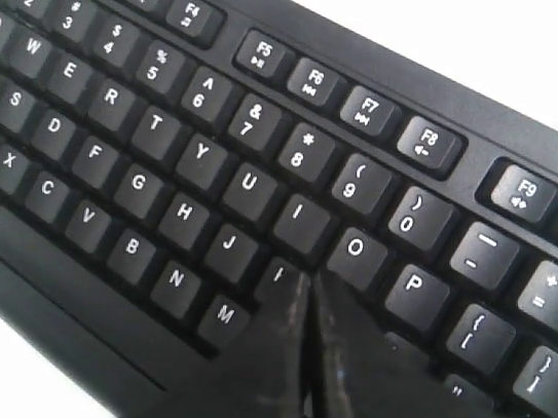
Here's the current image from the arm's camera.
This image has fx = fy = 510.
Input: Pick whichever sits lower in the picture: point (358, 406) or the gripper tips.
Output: point (358, 406)
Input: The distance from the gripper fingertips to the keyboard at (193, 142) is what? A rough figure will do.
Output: 74 millimetres
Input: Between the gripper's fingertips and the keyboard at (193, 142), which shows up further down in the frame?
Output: the gripper's fingertips
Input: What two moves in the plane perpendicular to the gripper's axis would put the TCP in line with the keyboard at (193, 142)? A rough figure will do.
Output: left by 36 millimetres and up by 32 millimetres
